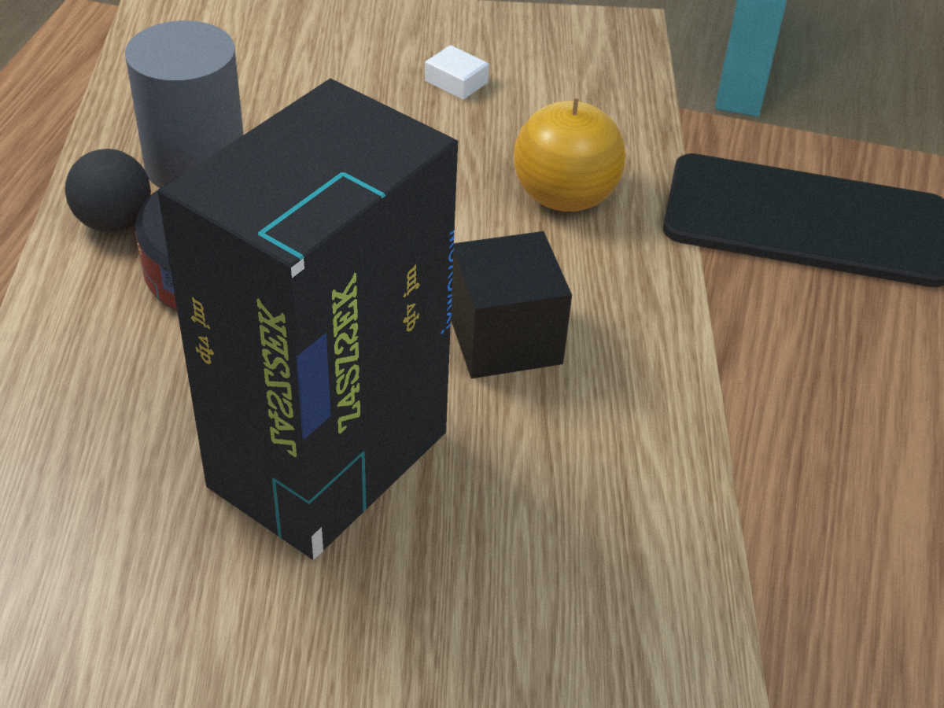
Guess how far the cylinder at pixel column 183, row 95 is from the lens. Round it. 26 inches
Compute the depth of the spot at pixel column 383, row 427 in camera coordinates. Round it. 22 inches
The block at pixel column 509, row 304 is how far from the camera? Round it. 24 inches
